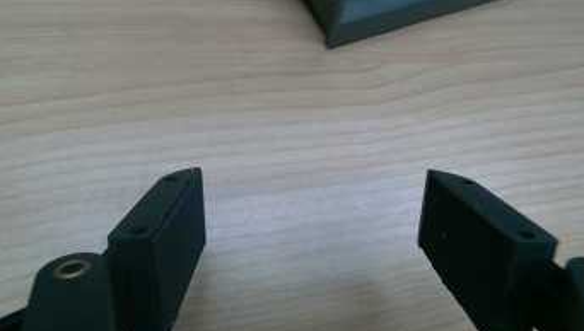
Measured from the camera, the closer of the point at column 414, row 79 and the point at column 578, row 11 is the point at column 414, row 79.
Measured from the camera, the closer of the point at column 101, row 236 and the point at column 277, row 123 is the point at column 101, row 236.
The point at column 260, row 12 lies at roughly 181 millimeters from the camera.
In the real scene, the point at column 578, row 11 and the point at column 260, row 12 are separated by 187 millimeters, point to point.
